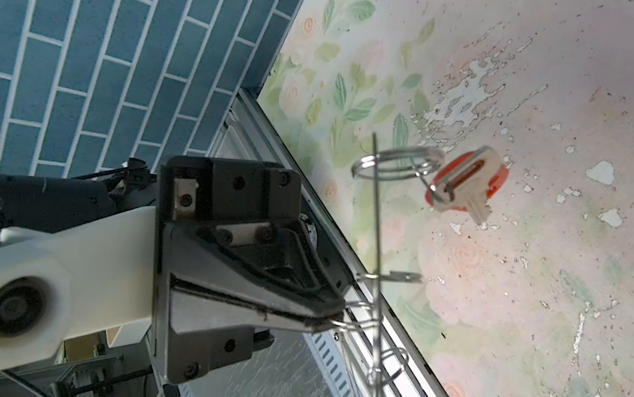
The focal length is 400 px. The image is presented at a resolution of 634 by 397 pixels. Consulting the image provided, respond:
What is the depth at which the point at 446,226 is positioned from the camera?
1.350ft

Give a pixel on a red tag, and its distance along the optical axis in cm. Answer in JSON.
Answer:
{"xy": [466, 182], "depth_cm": 39.1}

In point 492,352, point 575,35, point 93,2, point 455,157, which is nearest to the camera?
point 575,35

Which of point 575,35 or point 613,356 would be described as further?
point 575,35

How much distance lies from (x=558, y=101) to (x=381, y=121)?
0.208 meters

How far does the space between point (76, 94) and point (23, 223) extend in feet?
1.586

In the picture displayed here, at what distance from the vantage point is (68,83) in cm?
62.4

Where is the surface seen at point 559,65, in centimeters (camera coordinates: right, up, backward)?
(21.8, 11.2, -33.3)

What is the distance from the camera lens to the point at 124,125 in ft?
2.294

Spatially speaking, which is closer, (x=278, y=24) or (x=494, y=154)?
(x=494, y=154)

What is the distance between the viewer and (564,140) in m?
0.327

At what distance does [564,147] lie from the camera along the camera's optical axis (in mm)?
326

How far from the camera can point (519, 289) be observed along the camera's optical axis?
0.350 m

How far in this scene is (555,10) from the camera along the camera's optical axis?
0.338 meters

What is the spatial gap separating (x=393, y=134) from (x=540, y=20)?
19.1 centimetres

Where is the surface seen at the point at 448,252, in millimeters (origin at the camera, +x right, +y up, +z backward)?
(139, -53, -408)

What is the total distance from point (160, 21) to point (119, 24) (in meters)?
0.051

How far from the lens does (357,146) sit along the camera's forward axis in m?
0.517
